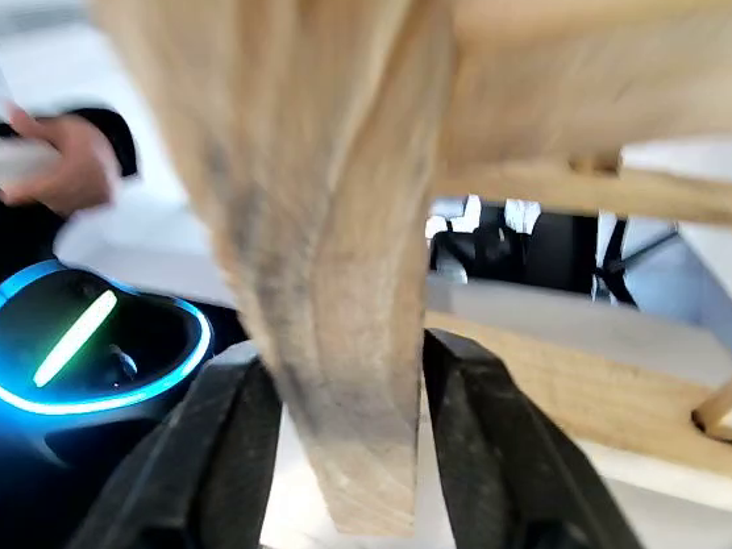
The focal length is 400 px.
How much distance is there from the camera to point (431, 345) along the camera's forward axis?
3.19 inches

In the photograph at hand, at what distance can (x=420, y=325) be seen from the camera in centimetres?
7.0

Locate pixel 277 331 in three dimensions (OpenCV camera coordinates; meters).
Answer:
(-0.016, 0.010, 0.069)

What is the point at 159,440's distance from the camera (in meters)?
0.06

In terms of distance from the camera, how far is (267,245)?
62 millimetres

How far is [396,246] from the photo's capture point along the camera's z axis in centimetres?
6.3

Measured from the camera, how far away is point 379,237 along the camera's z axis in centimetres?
6.2

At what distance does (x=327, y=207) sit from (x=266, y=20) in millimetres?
24

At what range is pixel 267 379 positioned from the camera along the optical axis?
77 mm

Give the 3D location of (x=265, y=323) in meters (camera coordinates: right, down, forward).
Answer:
(-0.017, 0.008, 0.068)

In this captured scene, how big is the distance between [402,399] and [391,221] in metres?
0.04

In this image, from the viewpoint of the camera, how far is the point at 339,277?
6.4 cm

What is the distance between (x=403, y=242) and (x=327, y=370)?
0.03 metres

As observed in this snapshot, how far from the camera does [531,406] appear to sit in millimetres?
66

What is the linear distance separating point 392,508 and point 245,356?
0.08 meters

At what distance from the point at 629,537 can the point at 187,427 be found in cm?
6.4

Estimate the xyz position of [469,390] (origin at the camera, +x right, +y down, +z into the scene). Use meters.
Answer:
(0.017, 0.020, 0.066)
